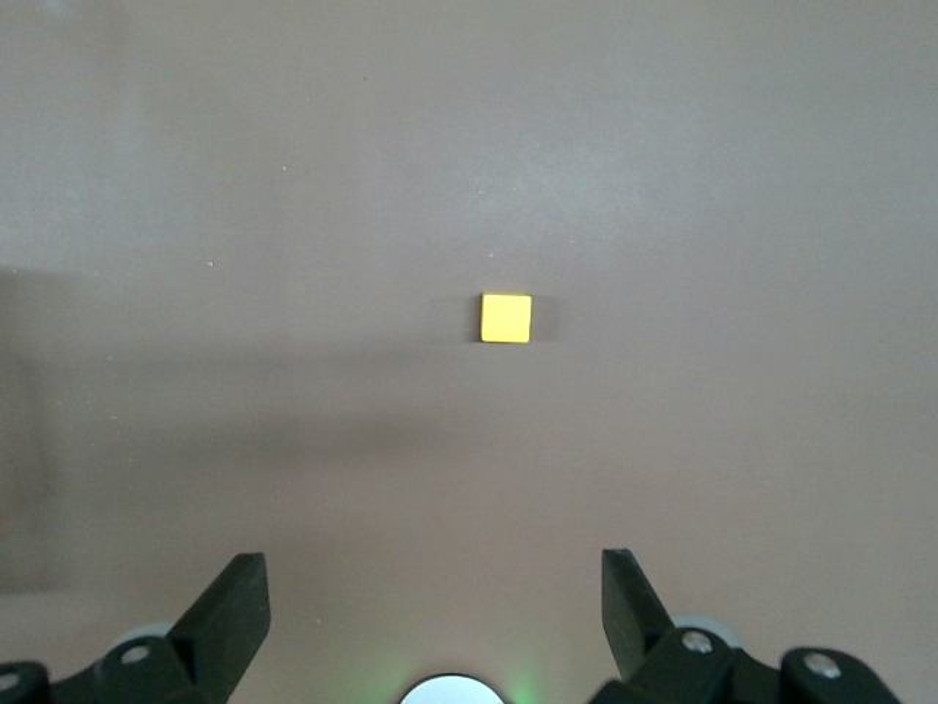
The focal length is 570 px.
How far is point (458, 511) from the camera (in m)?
0.69
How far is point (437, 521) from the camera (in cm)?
69.1
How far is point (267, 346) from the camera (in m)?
0.65
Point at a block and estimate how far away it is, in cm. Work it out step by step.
Position in the image: (506, 317)
Opposite edges: (479, 317), (531, 319)
Size in the image = sqrt((531 - 479)^2 + (319 - 317)^2) = 52 px
Actual size: about 5.5 cm
Depth = focal length * actual size / size in the image = 570 * 5.5 / 52 = 60.3 cm
